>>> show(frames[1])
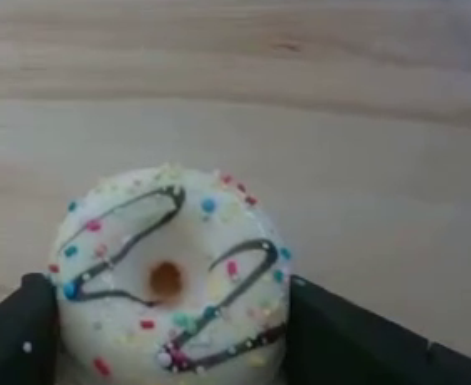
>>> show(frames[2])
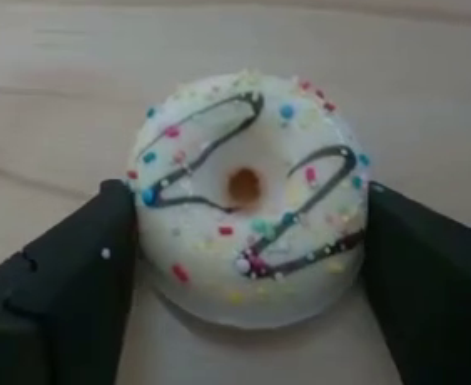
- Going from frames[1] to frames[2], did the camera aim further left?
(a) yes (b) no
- a
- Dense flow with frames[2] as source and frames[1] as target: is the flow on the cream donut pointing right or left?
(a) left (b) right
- a
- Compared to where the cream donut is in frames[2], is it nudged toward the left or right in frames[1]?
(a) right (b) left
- b
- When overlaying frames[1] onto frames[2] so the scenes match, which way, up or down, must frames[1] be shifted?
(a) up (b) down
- a
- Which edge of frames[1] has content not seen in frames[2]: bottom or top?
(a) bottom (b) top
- b
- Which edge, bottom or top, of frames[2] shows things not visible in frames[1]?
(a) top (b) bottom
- b
